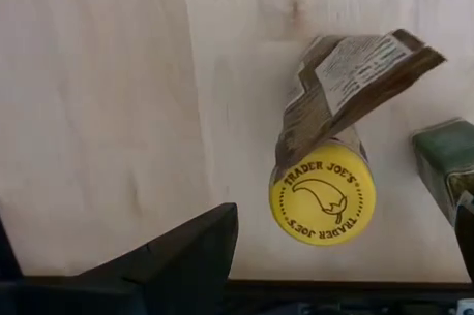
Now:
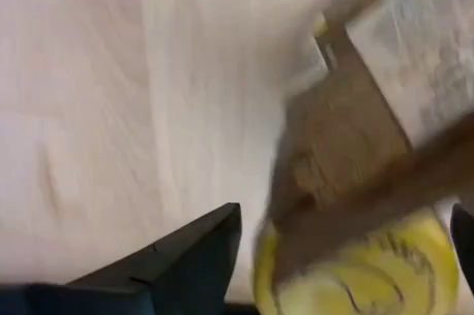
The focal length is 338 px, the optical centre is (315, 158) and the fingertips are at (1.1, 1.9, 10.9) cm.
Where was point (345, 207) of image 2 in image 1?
[306, 148]
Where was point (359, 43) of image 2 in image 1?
[319, 76]
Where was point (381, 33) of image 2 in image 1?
[329, 69]
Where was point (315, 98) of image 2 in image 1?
[294, 106]
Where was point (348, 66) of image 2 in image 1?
[311, 88]
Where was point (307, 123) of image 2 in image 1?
[291, 118]
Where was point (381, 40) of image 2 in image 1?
[328, 72]
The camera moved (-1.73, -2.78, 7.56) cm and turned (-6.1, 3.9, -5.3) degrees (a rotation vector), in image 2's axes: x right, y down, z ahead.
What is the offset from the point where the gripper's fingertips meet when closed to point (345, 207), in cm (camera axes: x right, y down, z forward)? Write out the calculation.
Same point in image 1: (306, 148)
Lens distortion: small
With the camera's turn undone = (306, 148) rotated by (6.1, -3.9, 5.3) degrees = (285, 110)
Shift in y = 110 - 207 = -97 px
Pixels from centre = 110 - 158 = -48 px
Depth = (focal length × move down - pixels from centre × move ahead) / shift = (338 × (-2.78) - (-48) × 7.56) / (-97) = (-939.64 - (-362.88)) / (-97) = -576.76 / (-97) = 5.9 cm
Right of the camera = (x - centre x) × depth / focal length = (345 - 315) × 5.9 / 338 = 0.5 cm
Down from the camera = (y - centre y) × depth / focal length = (207 - 158) × 5.9 / 338 = 0.9 cm
From the fingertips = (right, down, depth) - fingertips = (0.5, 0.9, 5.9) - (1.1, 1.9, 10.9) = (-0.6, -1.0, -5.0) cm
Between the fingers? no
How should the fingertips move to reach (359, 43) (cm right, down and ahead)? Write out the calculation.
Same point in image 1: (319, 76)
Lens distortion: small
With the camera's turn undone = (319, 76) rotated by (6.1, -3.9, 5.3) degrees = (305, 36)
Shift in x = 305 - 359 = -54 px
Pixels from centre = 305 - 315 = -10 px
Depth = (focal length × move right - pixels from centre × move ahead) / shift = (338 × (-1.73) - (-10) × 7.56) / (-54) = (-584.74 - (-75.6)) / (-54) = -509.14 / (-54) = 9.4 cm
Right of the camera = (x - centre x) × depth / focal length = (359 - 315) × 9.4 / 338 = 1.2 cm
Down from the camera = (y - centre y) × depth / focal length = (43 - 158) × 9.4 / 338 = -3.2 cm
From the fingertips = (right, down, depth) - fingertips = (1.2, -3.2, 9.4) - (1.1, 1.9, 10.9) = (0.1, -5.1, -1.5) cm
Between the fingers? no
